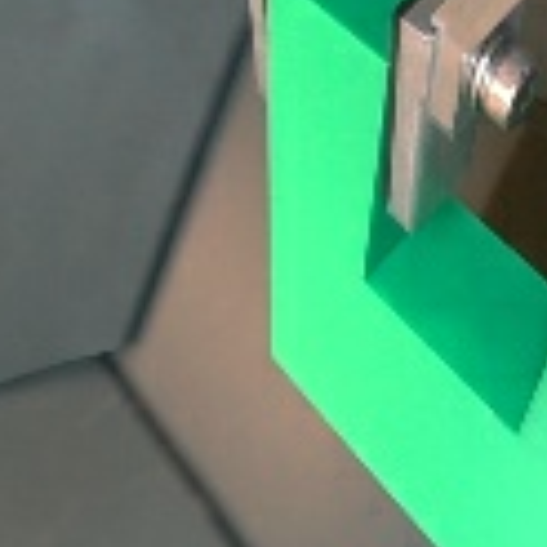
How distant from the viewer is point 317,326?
0.177 metres

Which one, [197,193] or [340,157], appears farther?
[197,193]

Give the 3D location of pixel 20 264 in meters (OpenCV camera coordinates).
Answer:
(-0.142, -0.004, 0.400)

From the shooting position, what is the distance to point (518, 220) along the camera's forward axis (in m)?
0.286

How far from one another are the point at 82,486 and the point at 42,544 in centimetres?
3.0

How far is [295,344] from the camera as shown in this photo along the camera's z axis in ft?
0.625

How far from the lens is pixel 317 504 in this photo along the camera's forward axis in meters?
0.356

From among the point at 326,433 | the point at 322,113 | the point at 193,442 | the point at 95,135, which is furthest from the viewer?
the point at 193,442

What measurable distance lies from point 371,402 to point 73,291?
0.895 feet

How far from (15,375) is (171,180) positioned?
5.30 inches

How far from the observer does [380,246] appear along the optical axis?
0.151 m

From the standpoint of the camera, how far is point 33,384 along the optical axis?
17.05 inches

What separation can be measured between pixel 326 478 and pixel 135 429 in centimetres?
12.5

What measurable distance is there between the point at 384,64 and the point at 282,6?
0.99 inches

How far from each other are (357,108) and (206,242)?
26.8 centimetres

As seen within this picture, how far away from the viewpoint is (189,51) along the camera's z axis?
1.194 ft

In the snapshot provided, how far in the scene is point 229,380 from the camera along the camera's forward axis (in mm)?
386

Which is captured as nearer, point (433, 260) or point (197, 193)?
point (433, 260)

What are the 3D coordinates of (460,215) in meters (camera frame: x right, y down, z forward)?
(0.044, -0.010, 0.161)

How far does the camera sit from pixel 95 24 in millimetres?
357

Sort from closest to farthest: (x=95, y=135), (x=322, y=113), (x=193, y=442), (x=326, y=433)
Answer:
(x=322, y=113) → (x=326, y=433) → (x=95, y=135) → (x=193, y=442)

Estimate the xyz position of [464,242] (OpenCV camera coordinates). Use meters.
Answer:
(0.044, -0.005, 0.157)

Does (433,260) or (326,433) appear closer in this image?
(433,260)
